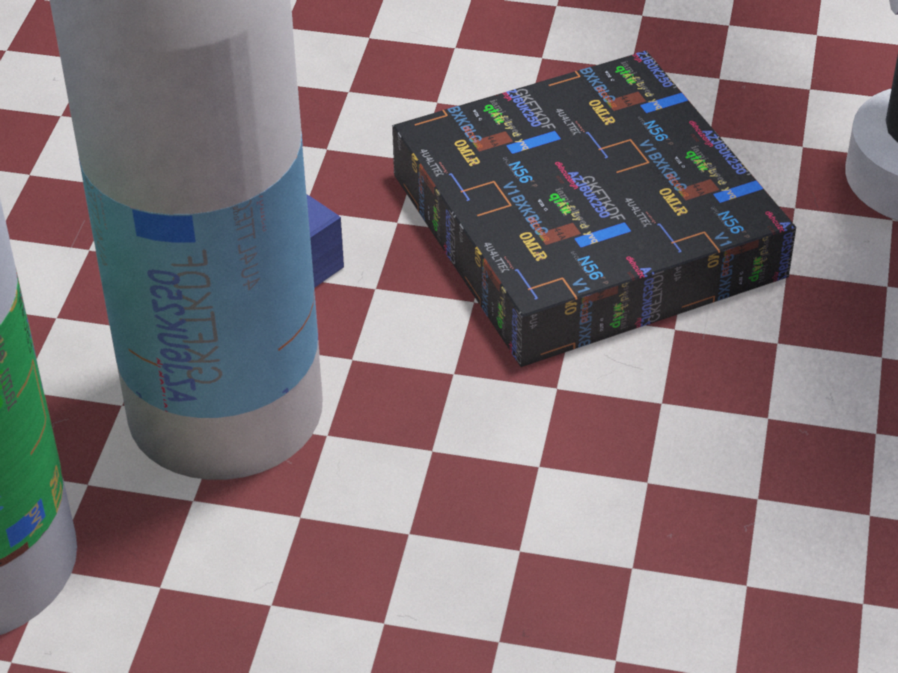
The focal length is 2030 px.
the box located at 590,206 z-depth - 37.5 in
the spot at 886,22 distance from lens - 43.6 in
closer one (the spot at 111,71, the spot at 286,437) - the spot at 111,71
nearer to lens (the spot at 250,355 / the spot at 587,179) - the spot at 250,355
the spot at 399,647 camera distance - 32.2 in
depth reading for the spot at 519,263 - 36.5 in
